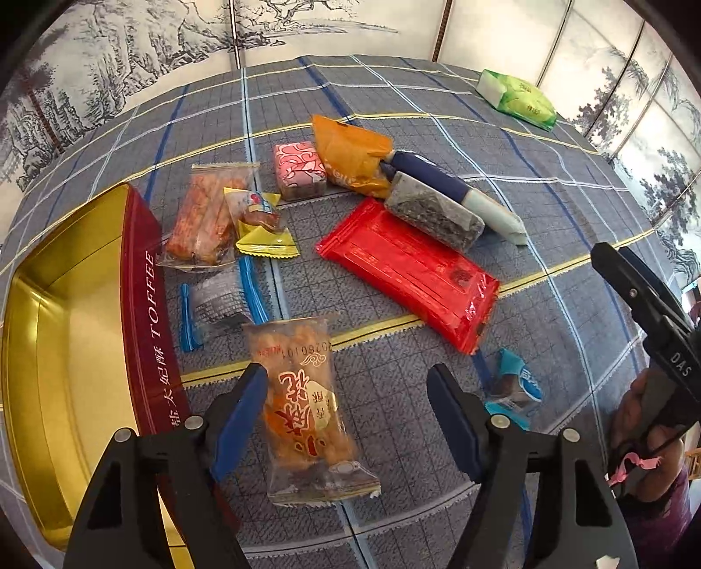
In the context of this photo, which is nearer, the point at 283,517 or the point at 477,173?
the point at 283,517

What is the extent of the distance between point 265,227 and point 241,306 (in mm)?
49

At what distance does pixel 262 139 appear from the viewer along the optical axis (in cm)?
22.1

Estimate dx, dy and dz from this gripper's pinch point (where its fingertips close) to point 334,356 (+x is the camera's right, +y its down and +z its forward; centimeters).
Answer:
(-0.8, -0.2, 1.5)

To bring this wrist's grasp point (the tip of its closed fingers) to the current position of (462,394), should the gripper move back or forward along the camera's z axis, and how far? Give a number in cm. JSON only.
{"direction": "back", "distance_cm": 4.3}

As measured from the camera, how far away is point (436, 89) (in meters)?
0.316

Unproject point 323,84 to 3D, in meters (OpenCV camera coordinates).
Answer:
(-0.034, -0.292, 0.284)

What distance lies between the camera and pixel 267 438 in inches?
4.41

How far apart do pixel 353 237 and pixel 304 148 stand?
0.280 ft

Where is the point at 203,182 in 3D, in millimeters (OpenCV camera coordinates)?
(-106, -84, 163)

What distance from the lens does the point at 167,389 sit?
0.109 metres

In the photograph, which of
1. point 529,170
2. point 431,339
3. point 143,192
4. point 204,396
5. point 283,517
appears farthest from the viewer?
point 529,170

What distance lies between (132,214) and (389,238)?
0.169 meters

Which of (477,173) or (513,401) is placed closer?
(513,401)

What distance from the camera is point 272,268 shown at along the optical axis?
16.5 centimetres

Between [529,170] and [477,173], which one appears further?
[529,170]

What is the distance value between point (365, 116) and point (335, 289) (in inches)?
8.47

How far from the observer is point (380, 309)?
0.159 meters

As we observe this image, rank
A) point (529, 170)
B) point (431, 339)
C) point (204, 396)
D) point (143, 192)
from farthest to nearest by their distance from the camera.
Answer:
point (529, 170)
point (143, 192)
point (431, 339)
point (204, 396)

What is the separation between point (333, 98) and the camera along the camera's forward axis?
264mm

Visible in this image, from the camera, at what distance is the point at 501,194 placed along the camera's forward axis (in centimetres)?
21.4

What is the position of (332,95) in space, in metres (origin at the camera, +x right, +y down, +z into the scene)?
(-0.020, -0.253, 0.268)

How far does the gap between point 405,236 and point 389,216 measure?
1.8 centimetres

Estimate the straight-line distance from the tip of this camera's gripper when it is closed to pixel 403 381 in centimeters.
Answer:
3.4

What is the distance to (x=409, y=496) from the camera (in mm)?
115

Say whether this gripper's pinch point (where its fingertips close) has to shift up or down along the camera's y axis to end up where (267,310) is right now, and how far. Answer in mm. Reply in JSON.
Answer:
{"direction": "up", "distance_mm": 27}

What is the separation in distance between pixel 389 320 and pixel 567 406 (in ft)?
0.508
